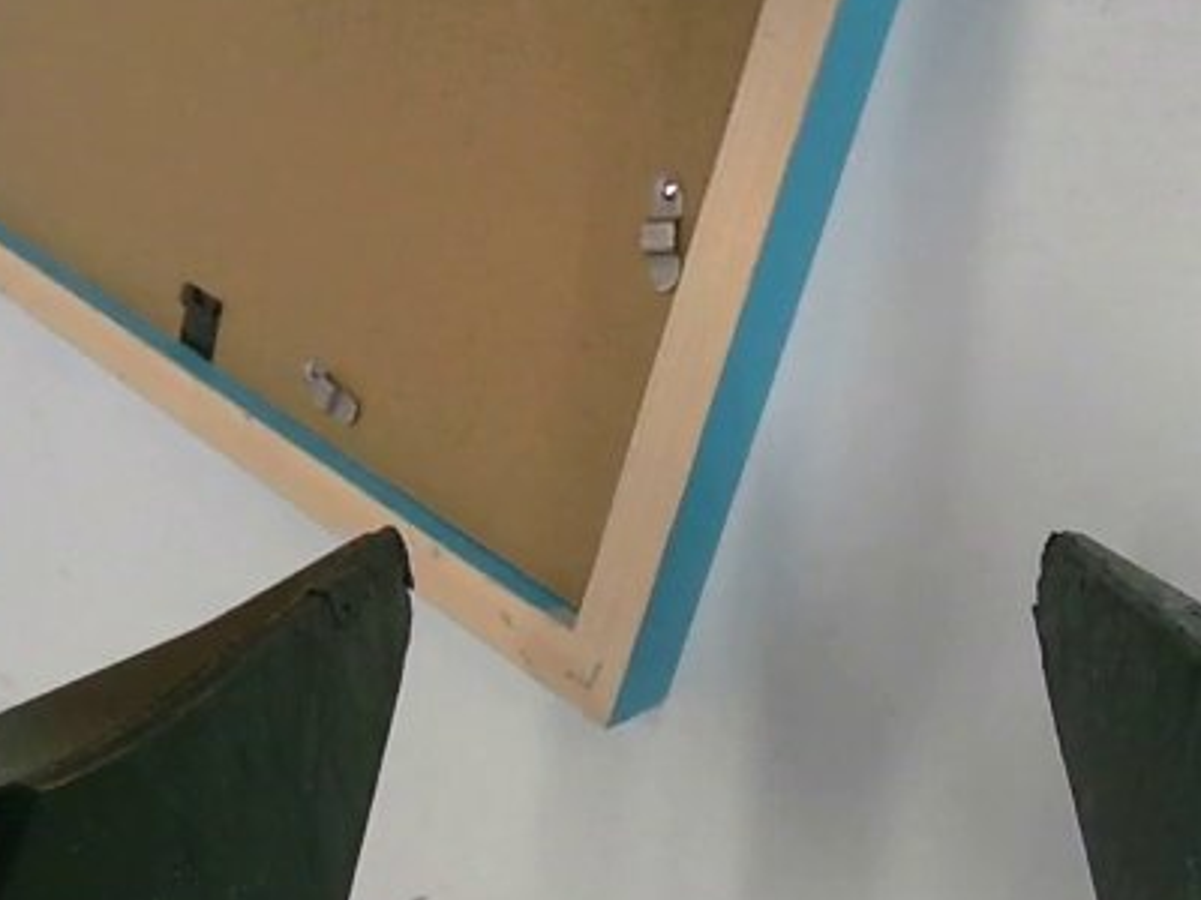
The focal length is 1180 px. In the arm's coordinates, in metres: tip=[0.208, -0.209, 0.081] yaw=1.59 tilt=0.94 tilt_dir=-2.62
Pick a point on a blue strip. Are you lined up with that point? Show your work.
Blue strip: at (722, 433)
Going straight down, the gripper lands at: (949, 488)
Gap right in the image ≈ -0.041 m
Gap up in the image ≈ 0.008 m
Image right, in the arm's axes = (cos(yaw), sin(yaw)) = (cos(1.59), sin(1.59)) = (-0.019, 1.000)
Image up, in the arm's axes = (-sin(yaw), cos(yaw)) = (-1.000, -0.019)
Move = gap right * image right + gap up * image up = -0.041 * (-0.019, 1.000) + 0.008 * (-1.000, -0.019) = (-0.007, -0.041) m
Goal = tip + move = (0.208, -0.209) + (-0.007, -0.041) = (0.201, -0.250) m
Length of the move = sqrt((-0.007)^2 + (-0.041)^2) = 0.042 m
Lined up (within 0.02 m)? 0.042 >= 0.02, so no
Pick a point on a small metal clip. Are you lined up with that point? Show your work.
Small metal clip: at (671, 202)
Going straight down, the gripper lands at: (949, 488)
Gap right in the image ≈ -0.054 m
Gap up in the image ≈ 0.052 m
Image right, in the arm's axes = (cos(yaw), sin(yaw)) = (cos(1.59), sin(1.59)) = (-0.019, 1.000)
Image up, in the arm's axes = (-sin(yaw), cos(yaw)) = (-1.000, -0.019)
Move = gap right * image right + gap up * image up = -0.054 * (-0.019, 1.000) + 0.052 * (-1.000, -0.019) = (-0.051, -0.055) m
Goal = tip + move = (0.208, -0.209) + (-0.051, -0.055) = (0.157, -0.264) m
Length of the move = sqrt((-0.051)^2 + (-0.055)^2) = 0.075 m
Lined up (within 0.02 m)? 0.075 >= 0.02, so no
